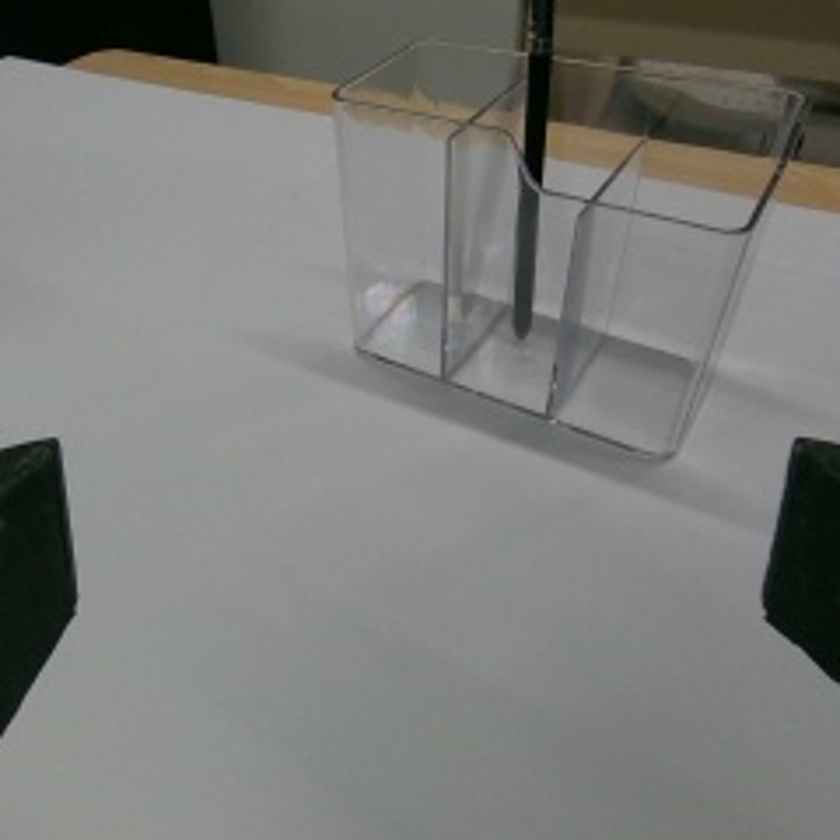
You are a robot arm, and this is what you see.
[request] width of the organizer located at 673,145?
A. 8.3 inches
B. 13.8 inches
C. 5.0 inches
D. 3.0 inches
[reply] C.
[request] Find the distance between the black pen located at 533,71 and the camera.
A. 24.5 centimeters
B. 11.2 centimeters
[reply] A.
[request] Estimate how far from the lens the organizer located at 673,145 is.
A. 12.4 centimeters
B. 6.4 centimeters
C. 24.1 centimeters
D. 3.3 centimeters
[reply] C.
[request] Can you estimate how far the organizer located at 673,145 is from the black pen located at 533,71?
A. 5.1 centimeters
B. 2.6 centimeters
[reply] A.
